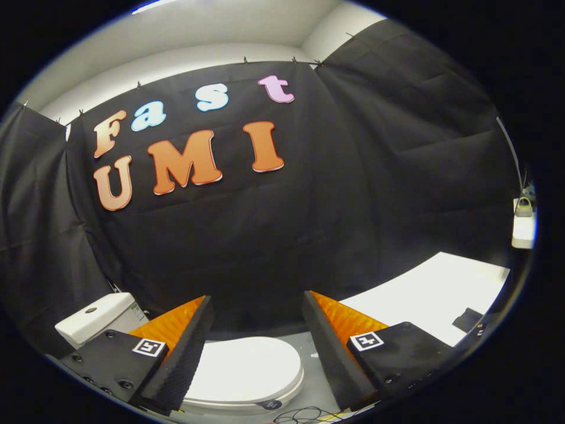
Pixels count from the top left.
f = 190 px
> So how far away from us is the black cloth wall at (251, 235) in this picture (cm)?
97.2 centimeters
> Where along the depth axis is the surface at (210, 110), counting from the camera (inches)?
37.8 inches
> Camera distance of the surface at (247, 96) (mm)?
1017 millimeters
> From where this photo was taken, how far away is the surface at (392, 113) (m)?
0.931 meters
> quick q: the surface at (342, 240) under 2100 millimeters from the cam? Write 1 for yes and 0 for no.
1
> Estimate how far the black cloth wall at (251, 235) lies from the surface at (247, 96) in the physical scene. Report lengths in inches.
39.0 inches
